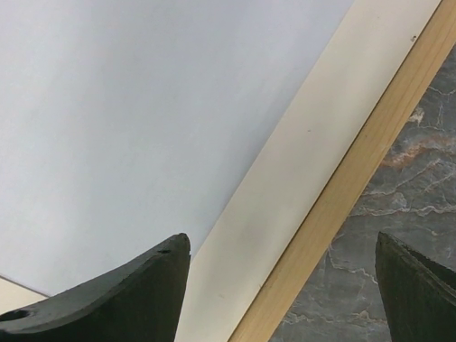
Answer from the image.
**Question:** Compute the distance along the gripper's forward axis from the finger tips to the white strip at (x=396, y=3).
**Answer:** Close to 0.122 m.

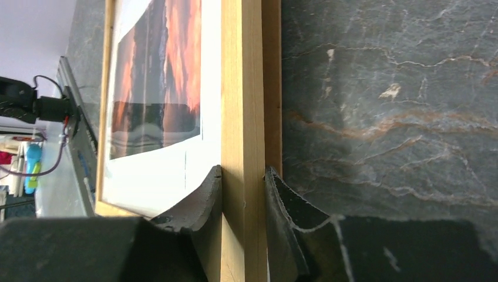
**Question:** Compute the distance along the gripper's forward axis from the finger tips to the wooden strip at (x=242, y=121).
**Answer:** Close to 0.009 m.

